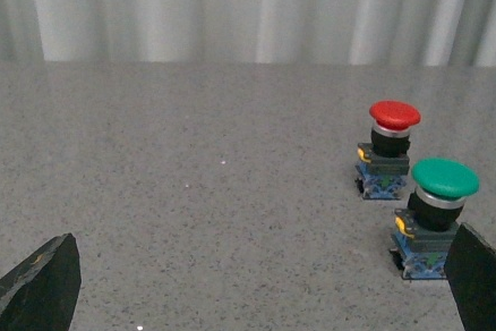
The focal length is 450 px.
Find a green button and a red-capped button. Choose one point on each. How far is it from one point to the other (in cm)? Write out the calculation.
Green button: at (443, 177), depth ≈ 27.1 cm
Red-capped button: at (392, 115), depth ≈ 34.5 cm
Difference across the image ≈ 4.3 cm
Depth difference = 34.5 - 27.1 = 7.4 cm
Total distance = sqrt(difference across the image^2 + depth difference^2) = sqrt(4.3^2 + 7.4^2) = 8.6 cm
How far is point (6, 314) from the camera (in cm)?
7.2
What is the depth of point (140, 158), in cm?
43.4
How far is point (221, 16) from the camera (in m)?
0.657
